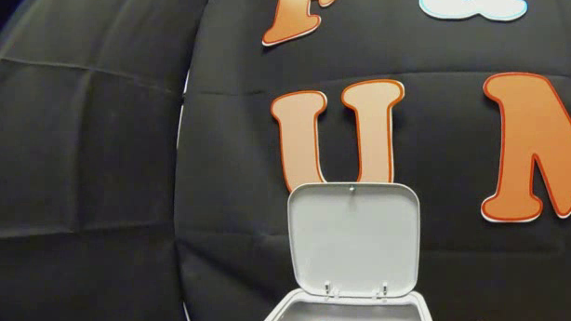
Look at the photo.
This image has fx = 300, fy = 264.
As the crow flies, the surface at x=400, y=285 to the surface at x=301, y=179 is 0.367 m.
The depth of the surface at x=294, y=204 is 0.468 m.
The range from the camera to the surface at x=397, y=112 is 0.566 m.
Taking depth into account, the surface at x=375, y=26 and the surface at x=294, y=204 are 0.507 m apart.
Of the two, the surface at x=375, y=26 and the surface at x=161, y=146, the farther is the surface at x=161, y=146.
